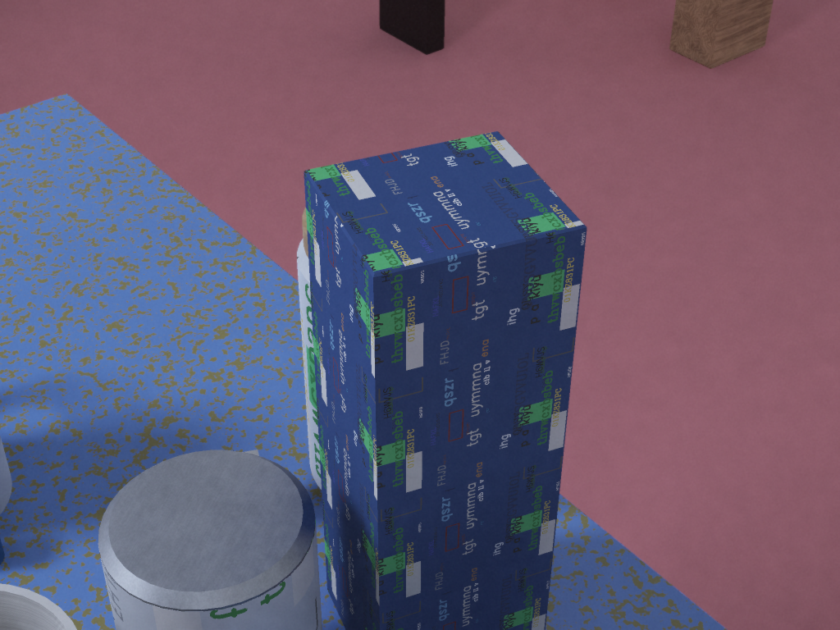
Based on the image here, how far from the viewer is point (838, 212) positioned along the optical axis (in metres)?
2.388

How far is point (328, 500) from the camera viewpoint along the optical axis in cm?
50.8

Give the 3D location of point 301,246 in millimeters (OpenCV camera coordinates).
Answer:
(-50, -29, 538)

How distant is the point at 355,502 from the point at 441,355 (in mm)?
86

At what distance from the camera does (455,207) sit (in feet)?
1.334

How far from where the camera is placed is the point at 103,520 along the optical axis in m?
0.440

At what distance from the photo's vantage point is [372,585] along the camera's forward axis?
0.470 m

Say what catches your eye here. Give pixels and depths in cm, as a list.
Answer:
- box (441,382): 41.4 cm

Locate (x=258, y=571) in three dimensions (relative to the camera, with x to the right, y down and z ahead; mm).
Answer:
(-53, 84, 419)

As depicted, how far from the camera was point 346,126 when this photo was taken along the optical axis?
263.1 centimetres

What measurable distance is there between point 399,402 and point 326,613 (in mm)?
168

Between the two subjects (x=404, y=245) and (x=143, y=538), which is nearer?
(x=404, y=245)

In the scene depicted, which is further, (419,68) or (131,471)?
(419,68)

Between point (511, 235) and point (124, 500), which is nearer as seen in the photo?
point (511, 235)

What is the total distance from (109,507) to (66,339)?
0.264 metres

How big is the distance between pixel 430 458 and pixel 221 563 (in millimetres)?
77

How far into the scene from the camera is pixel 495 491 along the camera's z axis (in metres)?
0.456

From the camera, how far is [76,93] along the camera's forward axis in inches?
107.69
